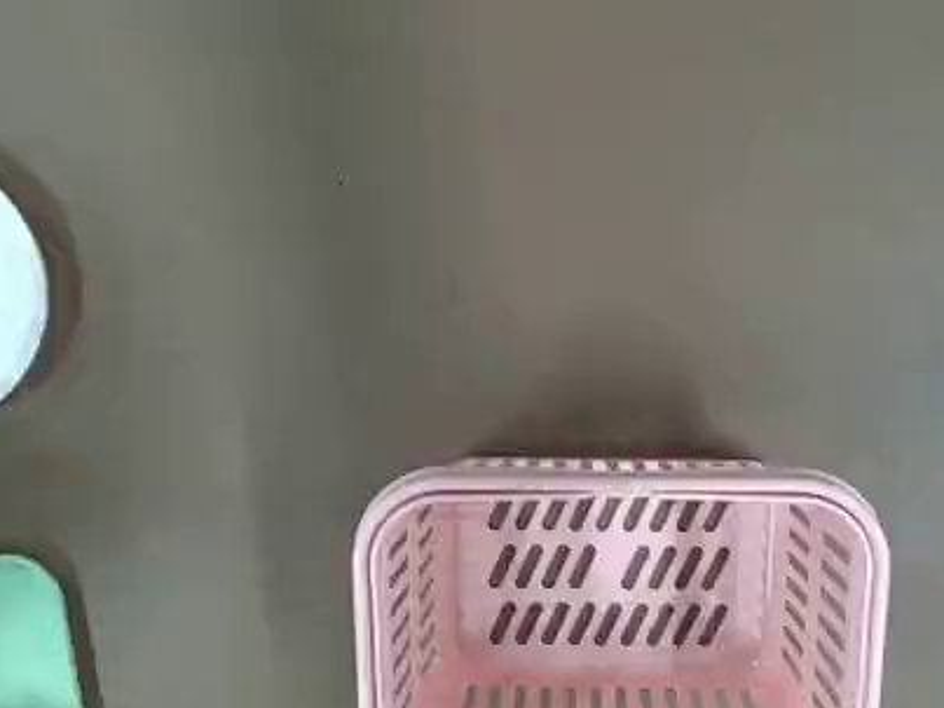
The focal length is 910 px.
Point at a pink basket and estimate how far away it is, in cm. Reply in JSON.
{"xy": [589, 631], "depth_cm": 63.1}
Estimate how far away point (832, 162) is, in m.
0.571
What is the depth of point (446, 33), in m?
0.564
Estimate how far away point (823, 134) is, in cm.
56.8
